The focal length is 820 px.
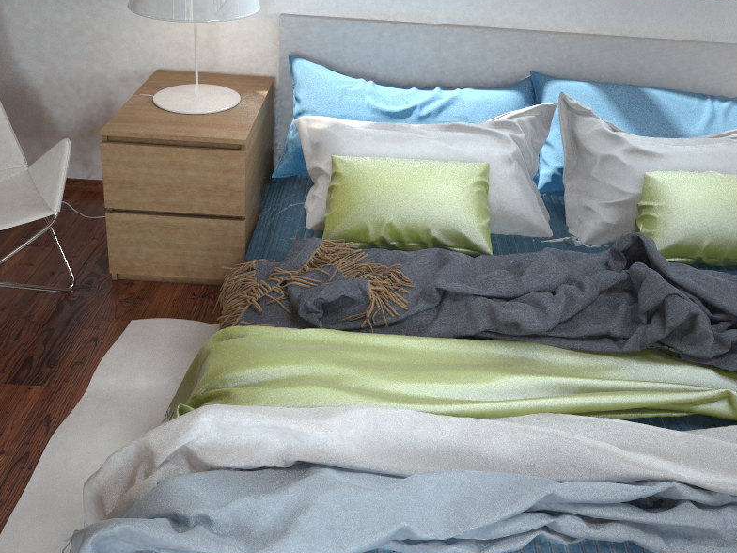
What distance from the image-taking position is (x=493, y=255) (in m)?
2.31

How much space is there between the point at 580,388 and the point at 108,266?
1647mm

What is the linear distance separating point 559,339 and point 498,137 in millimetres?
831

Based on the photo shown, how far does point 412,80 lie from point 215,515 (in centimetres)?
188

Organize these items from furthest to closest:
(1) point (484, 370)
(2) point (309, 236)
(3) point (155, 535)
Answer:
1. (2) point (309, 236)
2. (1) point (484, 370)
3. (3) point (155, 535)

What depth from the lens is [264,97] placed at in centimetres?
271

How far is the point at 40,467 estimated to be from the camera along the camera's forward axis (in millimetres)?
1960

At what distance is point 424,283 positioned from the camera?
2.00 m

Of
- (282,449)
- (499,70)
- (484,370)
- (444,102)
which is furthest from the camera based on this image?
(499,70)

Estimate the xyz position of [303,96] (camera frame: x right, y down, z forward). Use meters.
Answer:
(-0.22, -0.60, 2.68)

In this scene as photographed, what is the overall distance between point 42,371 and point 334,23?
1438 millimetres

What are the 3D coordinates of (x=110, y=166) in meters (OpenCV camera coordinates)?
(-0.77, -0.32, 2.44)

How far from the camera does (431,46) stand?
110 inches

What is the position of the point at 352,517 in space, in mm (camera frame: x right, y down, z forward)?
(-24, 381, 1401)

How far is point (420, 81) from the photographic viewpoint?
287 cm

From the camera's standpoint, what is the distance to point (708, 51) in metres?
2.78

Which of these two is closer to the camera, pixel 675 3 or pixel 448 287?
pixel 448 287

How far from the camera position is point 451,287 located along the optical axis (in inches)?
74.7

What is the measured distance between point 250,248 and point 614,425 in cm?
121

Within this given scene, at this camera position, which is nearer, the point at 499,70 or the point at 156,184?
the point at 156,184

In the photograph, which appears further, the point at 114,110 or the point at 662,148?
the point at 114,110

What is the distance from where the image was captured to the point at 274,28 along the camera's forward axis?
2828mm

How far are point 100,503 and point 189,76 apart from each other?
1.69 meters
